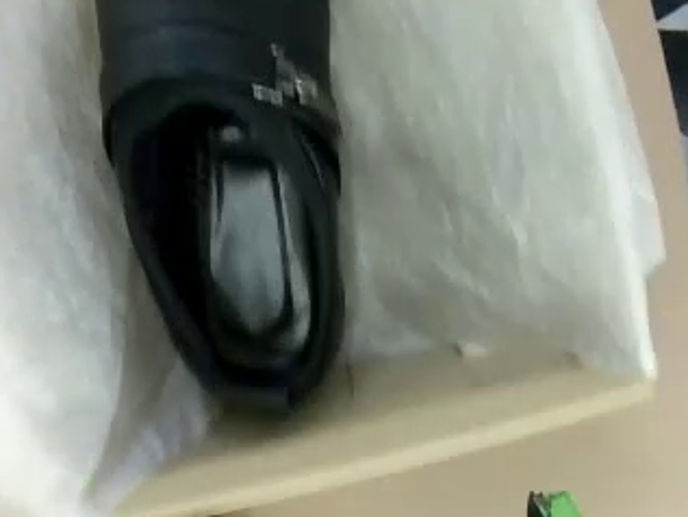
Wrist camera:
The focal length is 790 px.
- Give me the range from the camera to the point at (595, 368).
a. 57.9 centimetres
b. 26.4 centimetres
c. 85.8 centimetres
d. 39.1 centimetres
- b
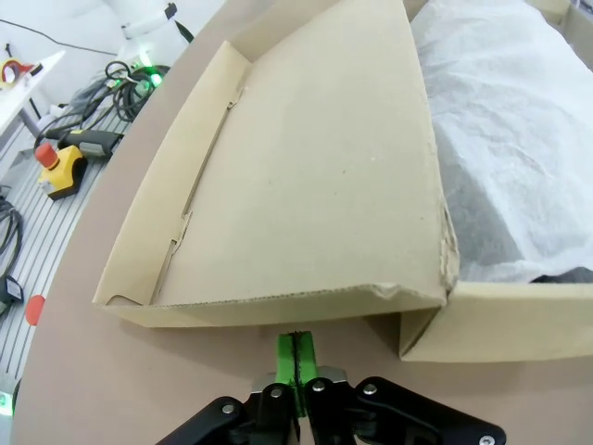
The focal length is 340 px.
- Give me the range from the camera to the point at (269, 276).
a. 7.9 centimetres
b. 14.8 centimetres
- b
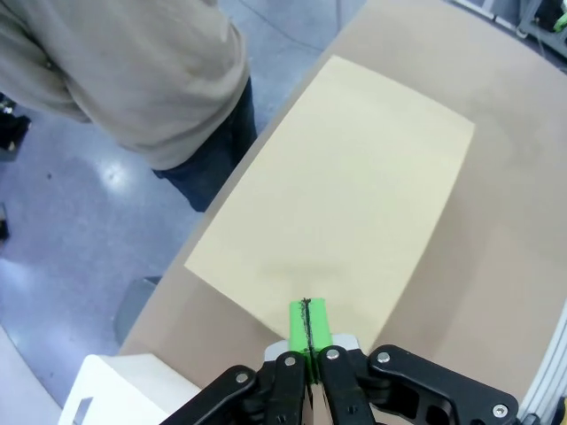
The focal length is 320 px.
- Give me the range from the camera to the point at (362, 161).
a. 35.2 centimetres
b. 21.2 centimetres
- a
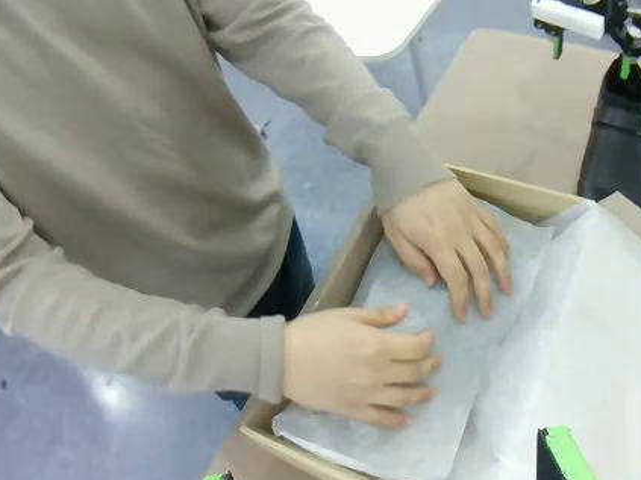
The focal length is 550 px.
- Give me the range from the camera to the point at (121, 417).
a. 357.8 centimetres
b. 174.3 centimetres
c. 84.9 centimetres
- b
